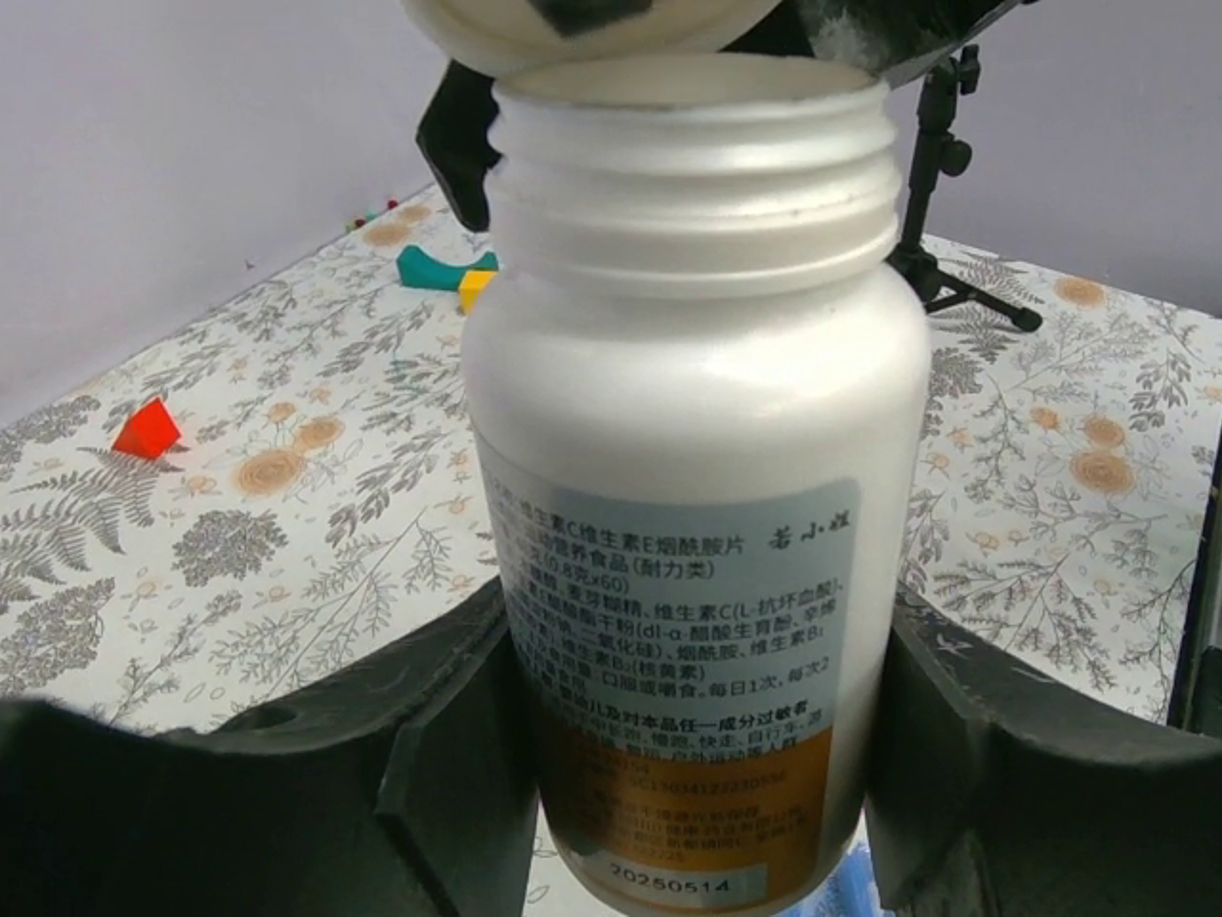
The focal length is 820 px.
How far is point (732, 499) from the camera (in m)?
0.08
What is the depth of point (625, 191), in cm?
7.1
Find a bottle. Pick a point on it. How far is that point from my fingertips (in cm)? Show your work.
Where the fingertips would meet: pixel (702, 571), depth ≈ 14.9 cm
Bottle: pixel (694, 478), depth ≈ 7.6 cm
Ahead = object depth − fingertip depth = 7.6 − 14.9 = -7.3 cm
Right of the fingertips ≈ 0.0 cm
Down from the fingertips ≈ -1.8 cm
Straight-line distance = √(ahead² + right² + down²) = √((-7.3)² + 0.0² + (-1.8)²) = 7.5 cm
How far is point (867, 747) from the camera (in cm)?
11.1
